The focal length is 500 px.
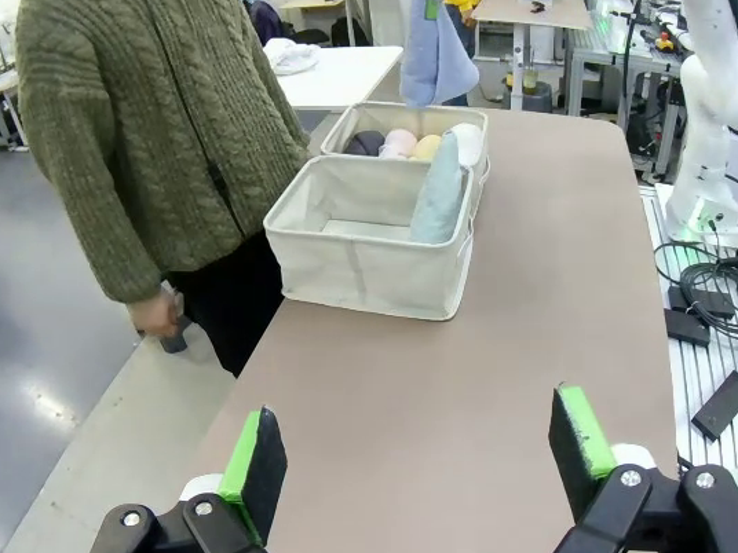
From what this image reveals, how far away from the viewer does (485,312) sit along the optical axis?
2.444 feet

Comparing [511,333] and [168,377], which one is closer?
[511,333]

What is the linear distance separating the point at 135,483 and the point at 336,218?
1137mm

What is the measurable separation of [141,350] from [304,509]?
1.494 metres

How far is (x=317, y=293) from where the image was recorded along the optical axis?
29.18 inches

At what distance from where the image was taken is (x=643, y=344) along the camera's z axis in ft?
2.282

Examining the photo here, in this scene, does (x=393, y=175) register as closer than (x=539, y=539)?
No

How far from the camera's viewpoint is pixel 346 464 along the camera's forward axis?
56.0cm

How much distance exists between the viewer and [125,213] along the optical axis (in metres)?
0.608

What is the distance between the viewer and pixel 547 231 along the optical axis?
0.901 metres

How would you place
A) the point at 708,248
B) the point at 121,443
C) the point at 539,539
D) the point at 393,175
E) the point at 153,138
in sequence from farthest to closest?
1. the point at 121,443
2. the point at 708,248
3. the point at 393,175
4. the point at 153,138
5. the point at 539,539

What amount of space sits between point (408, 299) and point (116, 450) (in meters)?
1.284

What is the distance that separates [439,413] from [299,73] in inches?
50.48

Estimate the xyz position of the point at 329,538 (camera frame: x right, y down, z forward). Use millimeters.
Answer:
(-41, 285, 492)

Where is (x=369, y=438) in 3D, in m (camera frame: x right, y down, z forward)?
(0.002, 0.197, 0.587)

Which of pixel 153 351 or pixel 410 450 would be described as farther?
pixel 153 351

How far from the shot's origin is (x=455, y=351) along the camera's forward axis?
2.265ft

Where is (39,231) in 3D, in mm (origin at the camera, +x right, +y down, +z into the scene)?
(-1852, -250, 2383)

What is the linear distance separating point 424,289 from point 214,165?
35.1 cm

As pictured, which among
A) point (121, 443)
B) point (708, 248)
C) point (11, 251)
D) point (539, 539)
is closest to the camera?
point (539, 539)

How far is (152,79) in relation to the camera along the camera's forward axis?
0.572 metres

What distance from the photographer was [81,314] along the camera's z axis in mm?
1948

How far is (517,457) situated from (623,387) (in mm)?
205
